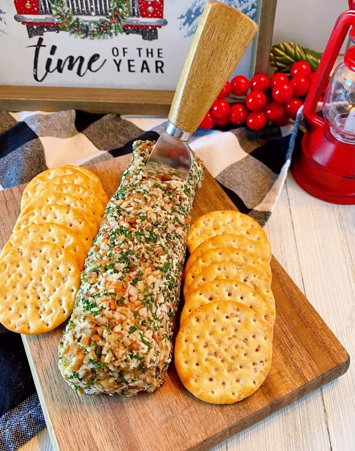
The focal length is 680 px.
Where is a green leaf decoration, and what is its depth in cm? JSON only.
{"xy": [292, 56], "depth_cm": 62.9}
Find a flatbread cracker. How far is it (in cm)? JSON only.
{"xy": [223, 352], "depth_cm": 42.8}
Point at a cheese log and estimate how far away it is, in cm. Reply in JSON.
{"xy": [131, 285], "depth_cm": 41.8}
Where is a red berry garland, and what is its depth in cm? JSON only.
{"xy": [261, 99], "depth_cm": 58.4}
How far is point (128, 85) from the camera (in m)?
0.626
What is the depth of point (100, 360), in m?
0.396
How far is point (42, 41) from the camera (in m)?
0.595
